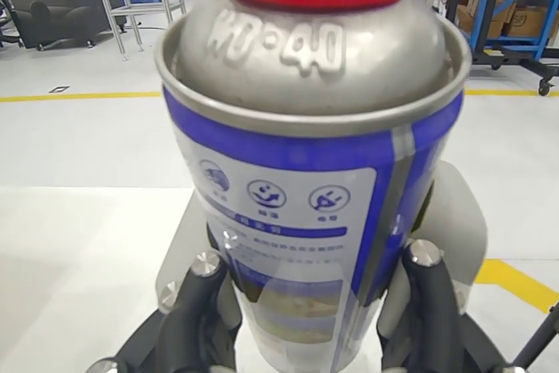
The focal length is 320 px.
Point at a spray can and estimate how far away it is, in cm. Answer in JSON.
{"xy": [314, 82], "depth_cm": 5.1}
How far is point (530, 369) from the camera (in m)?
0.74
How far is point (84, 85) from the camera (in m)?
2.56
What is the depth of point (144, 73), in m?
2.72
